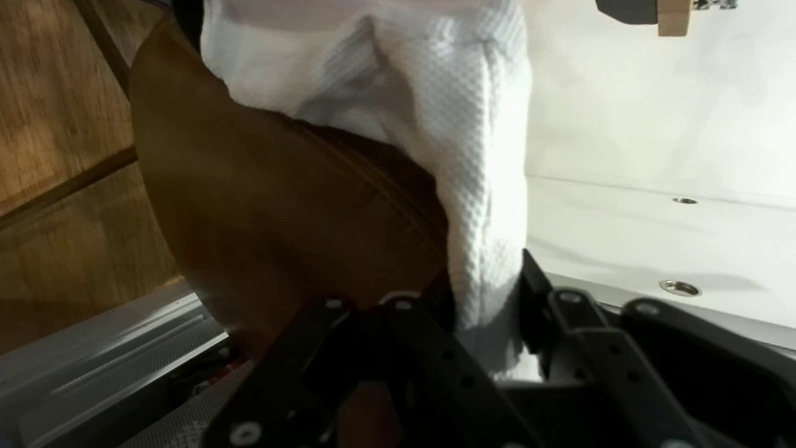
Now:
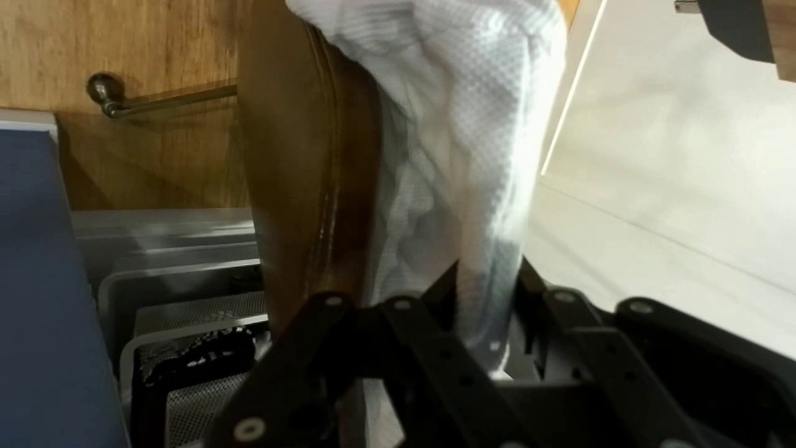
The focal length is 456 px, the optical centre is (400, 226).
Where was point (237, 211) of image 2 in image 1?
[142, 302]
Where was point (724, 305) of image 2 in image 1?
[625, 225]
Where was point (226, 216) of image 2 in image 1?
[132, 313]
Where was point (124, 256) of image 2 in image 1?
[29, 409]
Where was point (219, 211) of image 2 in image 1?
[120, 310]
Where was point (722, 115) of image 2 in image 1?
[563, 60]
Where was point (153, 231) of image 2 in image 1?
[52, 366]
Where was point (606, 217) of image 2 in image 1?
hidden
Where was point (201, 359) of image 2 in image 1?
out of view
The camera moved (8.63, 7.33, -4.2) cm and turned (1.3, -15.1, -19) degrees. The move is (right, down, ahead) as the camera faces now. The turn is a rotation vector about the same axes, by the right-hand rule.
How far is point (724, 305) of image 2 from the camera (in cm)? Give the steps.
Same point in image 1: (625, 225)
Lens distortion: small
With the camera's turn undone = (625, 225) rotated by (-1.3, 15.1, 19) degrees = (783, 346)
Disparity in x = 783 - 724 = 59 px
Pixels from centre = 783 - 400 = 383 px
Depth = (focal length · move right - pixels from centre · move ahead) / disparity = (456 · 8.63 - 383 · (-4.2)) / 59 = (3935.28 - (-1608.6)) / 59 = 5543.88 / 59 = 94.0 cm
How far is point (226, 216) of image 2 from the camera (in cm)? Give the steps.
Same point in image 1: (132, 313)
Lens distortion: small
With the camera's turn undone = (132, 313) rotated by (-1.3, 15.1, 19) degrees = (259, 250)
Disparity in y = 250 - 216 = 34 px
Pixels from centre = 250 - 226 = 24 px
Depth = (focal length · move down - pixels from centre · move ahead) / disparity = (456 · 7.33 - 24 · (-4.2)) / 34 = (3342.48 - (-100.8)) / 34 = 3443.28 / 34 = 101.3 cm
